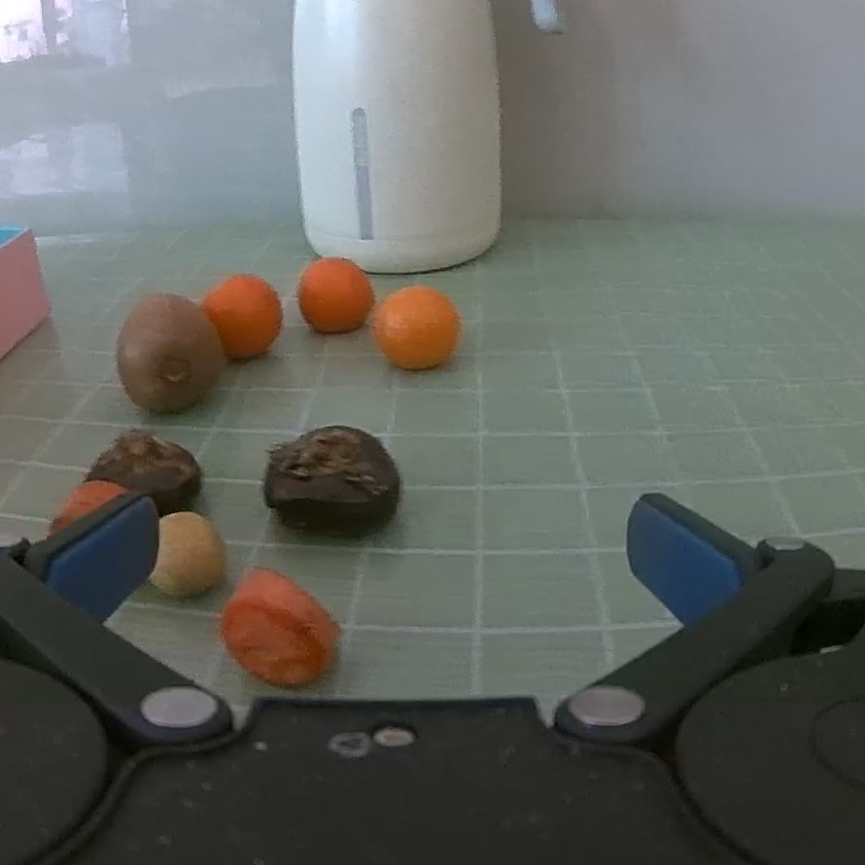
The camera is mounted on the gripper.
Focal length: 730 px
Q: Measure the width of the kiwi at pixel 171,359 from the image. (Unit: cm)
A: 4.7 centimetres
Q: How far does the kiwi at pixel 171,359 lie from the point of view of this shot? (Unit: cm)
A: 29.6 centimetres
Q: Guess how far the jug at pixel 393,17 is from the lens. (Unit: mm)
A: 386 millimetres
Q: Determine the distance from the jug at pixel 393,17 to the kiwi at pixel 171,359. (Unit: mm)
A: 230 millimetres
